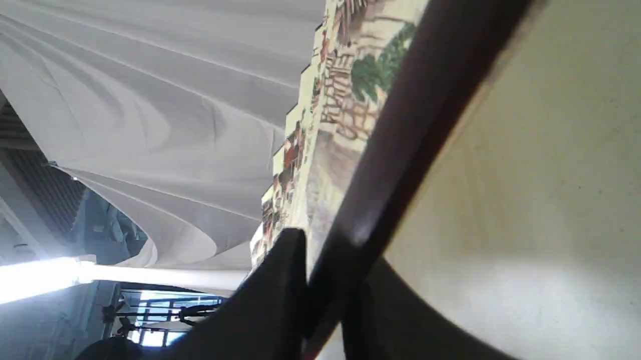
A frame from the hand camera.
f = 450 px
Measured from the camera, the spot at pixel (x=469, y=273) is 23 centimeters away.
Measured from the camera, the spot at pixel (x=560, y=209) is 17 centimeters away.
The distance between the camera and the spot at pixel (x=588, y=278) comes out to 16 centimeters.
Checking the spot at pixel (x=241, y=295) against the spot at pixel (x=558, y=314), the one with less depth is the spot at pixel (x=241, y=295).
